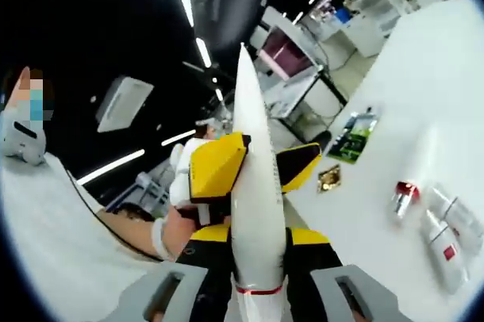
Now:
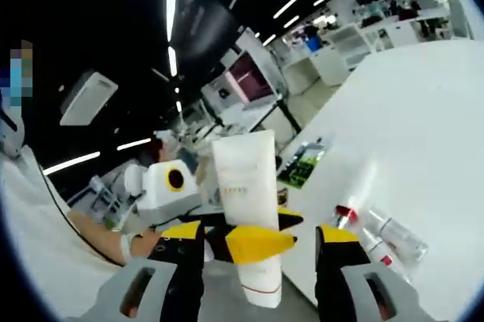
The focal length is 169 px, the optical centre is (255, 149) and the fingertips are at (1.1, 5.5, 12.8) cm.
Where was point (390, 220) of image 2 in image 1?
[456, 200]
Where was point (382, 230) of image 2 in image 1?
[448, 213]
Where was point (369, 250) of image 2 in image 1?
[432, 238]
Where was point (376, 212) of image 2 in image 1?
[440, 190]
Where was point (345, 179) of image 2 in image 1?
[403, 151]
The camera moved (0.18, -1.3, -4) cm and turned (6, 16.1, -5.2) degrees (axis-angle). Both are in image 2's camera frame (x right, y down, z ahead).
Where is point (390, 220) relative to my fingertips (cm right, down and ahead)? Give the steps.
Same point in image 1: (456, 200)
Lens distortion: too large to triangulate
Estimated depth ≈ 16.2 cm
Right of the camera ≈ 18.8 cm
Down from the camera ≈ 9.8 cm
From the fingertips = (right, down, depth) - fingertips = (18.8, 9.8, 16.2) - (1.1, 5.5, 12.8) = (17.7, 4.3, 3.4) cm
Would the fingertips close on that exact spot? no
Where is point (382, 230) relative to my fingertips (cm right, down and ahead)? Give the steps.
Same point in image 1: (448, 213)
Lens distortion: too large to triangulate
Estimated depth ≈ 16.2 cm
Right of the camera ≈ 17.5 cm
Down from the camera ≈ 11.1 cm
From the fingertips = (right, down, depth) - fingertips = (17.5, 11.1, 16.2) - (1.1, 5.5, 12.8) = (16.4, 5.6, 3.4) cm
Would the fingertips close on that exact spot? no
